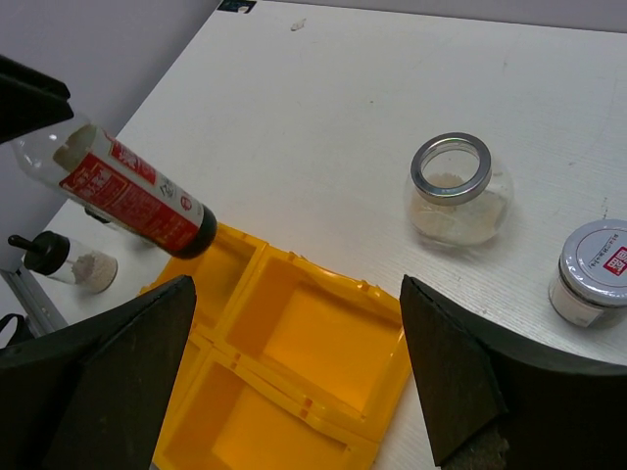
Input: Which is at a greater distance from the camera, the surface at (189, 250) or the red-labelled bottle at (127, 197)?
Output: The surface at (189, 250).
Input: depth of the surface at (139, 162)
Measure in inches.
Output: 13.4 in.
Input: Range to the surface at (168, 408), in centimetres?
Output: 38.8 cm.
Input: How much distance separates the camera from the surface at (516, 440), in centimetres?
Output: 6.7 cm.
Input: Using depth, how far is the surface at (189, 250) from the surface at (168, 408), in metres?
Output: 0.163 m.
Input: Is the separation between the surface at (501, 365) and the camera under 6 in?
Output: Yes.
